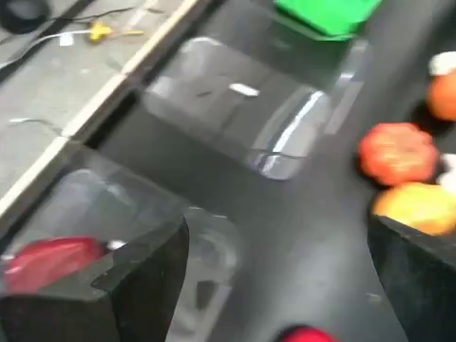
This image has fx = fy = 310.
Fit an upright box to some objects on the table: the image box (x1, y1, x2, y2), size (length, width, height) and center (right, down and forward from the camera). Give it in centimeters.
1. orange pumpkin: [358, 123, 439, 185]; [8.0, 7.1, 5.5]; [20.2, -1.5, 36.4] cm

